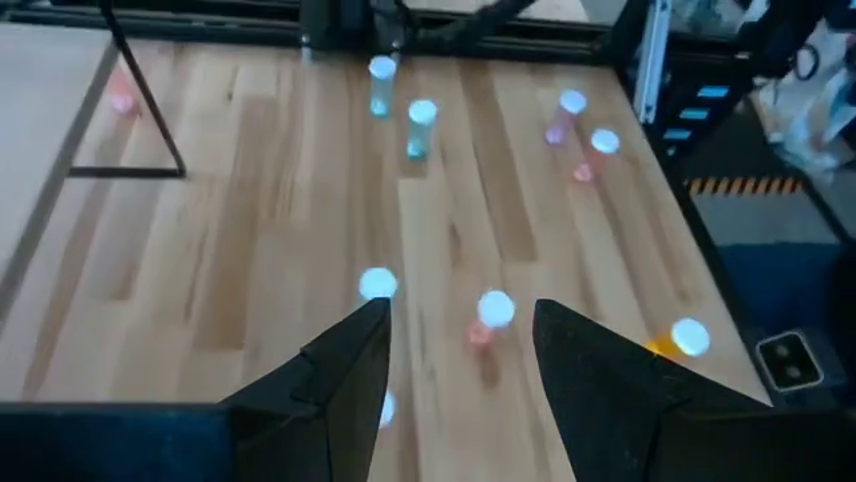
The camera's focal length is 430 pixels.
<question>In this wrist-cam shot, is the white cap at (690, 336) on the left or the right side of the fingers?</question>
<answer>right</answer>
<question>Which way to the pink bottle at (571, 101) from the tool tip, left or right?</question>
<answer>From what I can see, right.</answer>
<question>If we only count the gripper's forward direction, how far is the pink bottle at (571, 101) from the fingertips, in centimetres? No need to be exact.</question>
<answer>39 cm ahead.</answer>
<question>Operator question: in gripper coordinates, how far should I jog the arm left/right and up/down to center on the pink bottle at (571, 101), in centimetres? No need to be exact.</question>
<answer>Move 14 cm right and 4 cm up.</answer>
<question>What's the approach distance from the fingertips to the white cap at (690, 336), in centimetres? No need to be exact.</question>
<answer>I'd say 19 cm.</answer>
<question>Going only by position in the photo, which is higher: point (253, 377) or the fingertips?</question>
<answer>The fingertips are higher in the photo.</answer>
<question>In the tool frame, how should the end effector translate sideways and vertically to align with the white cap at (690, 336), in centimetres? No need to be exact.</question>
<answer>It's 19 cm right and 12 cm down in the gripper's frame.</answer>
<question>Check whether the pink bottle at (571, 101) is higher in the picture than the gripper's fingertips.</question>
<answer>Yes.</answer>
